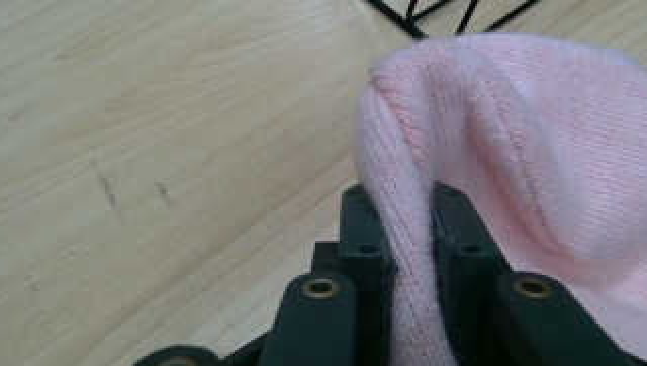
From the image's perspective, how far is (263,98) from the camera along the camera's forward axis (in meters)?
0.225

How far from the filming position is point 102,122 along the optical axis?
0.756ft

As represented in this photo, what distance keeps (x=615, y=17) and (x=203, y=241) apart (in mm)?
238

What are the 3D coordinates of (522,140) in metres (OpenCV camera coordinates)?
(0.054, -0.011, 0.114)

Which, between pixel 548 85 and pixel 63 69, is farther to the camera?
pixel 63 69

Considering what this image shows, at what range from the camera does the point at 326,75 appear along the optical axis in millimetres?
227

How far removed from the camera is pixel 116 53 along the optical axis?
0.254 metres

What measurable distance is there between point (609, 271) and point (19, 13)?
340 millimetres

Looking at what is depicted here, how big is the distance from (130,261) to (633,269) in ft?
0.637

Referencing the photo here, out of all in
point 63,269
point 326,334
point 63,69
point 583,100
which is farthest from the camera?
point 63,69

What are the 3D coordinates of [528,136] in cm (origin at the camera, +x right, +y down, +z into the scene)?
(5.6, -1.3, 11.5)

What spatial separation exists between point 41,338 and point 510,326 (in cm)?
18.7

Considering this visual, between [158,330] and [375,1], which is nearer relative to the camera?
[158,330]

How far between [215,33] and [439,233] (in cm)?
20.9

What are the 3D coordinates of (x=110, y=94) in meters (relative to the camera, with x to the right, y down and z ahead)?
(-0.111, -0.046, 0.239)

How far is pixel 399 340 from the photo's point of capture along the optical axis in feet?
0.263

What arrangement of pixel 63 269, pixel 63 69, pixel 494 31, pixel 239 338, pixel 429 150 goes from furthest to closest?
pixel 63 69
pixel 494 31
pixel 63 269
pixel 239 338
pixel 429 150

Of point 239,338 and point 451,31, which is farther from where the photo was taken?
point 451,31

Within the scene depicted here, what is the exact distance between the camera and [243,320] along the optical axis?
0.566 ft

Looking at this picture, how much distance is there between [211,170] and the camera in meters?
0.208

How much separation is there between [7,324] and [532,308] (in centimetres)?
20.4

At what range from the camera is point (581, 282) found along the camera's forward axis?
14.4 cm

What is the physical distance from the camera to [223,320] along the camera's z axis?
17.3 cm
